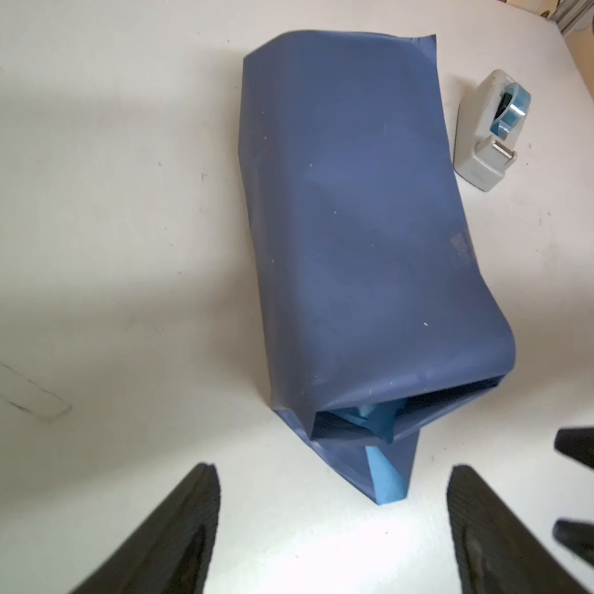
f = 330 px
Q: What's the offset between my fingertips and the long tube at (x=354, y=221), per axis of my own frame (inches)? Round it. Write numbers in words.
A: Right by one inch, then up by two inches, then forward by five inches
Q: The distance from the gripper fingertips to the pointed flap there at (x=386, y=478) is what (inches)? Round it. Write numbers in words.
A: Six inches
